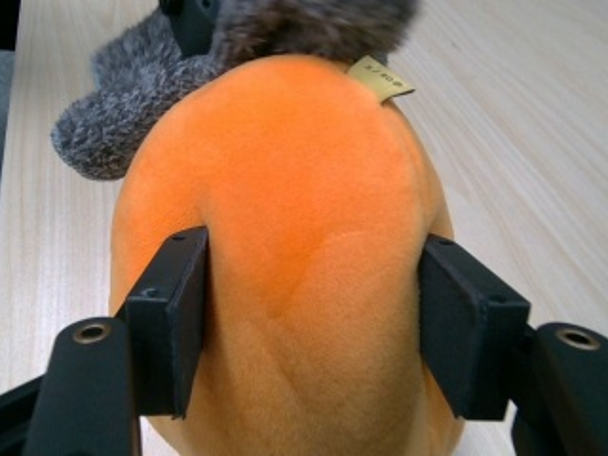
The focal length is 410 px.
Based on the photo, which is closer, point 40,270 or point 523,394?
point 523,394

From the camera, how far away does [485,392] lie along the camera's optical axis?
74mm

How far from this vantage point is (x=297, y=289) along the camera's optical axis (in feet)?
0.273

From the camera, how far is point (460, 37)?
0.368 m

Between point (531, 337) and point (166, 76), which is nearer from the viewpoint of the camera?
point (531, 337)

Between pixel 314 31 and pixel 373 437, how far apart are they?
0.107m

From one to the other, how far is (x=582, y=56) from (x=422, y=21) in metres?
0.135

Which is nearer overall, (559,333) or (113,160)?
(559,333)

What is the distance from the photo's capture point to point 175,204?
95mm

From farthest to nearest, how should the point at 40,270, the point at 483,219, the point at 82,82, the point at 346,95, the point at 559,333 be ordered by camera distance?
the point at 82,82 → the point at 483,219 → the point at 40,270 → the point at 346,95 → the point at 559,333

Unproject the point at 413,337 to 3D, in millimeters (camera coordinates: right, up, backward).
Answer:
(22, -22, -87)

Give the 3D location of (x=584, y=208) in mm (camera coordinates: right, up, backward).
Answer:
(165, 12, -259)

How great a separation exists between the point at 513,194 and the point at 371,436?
8.67 inches

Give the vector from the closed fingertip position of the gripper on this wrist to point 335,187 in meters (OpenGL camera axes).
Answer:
(0.008, 0.015, 0.025)

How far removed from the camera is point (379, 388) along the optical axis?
8.1 centimetres

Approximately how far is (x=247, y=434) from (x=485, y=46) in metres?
0.381

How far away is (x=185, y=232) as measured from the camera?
0.301 ft

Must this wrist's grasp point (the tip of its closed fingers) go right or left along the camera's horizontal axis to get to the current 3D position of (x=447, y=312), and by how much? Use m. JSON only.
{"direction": "right", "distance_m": 0.028}

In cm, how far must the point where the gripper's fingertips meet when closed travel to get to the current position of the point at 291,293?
3.0

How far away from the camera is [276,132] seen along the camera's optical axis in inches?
3.60

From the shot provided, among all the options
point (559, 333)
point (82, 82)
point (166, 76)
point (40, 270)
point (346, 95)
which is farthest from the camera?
point (82, 82)

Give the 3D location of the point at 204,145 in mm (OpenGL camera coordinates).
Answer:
(-23, 19, -95)

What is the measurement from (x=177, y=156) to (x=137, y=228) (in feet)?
0.067

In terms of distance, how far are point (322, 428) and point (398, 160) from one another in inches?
2.20

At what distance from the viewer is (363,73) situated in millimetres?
104

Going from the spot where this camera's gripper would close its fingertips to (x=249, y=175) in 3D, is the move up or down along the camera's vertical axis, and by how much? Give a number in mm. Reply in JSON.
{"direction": "up", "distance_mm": 18}

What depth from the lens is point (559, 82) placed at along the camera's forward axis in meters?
0.342
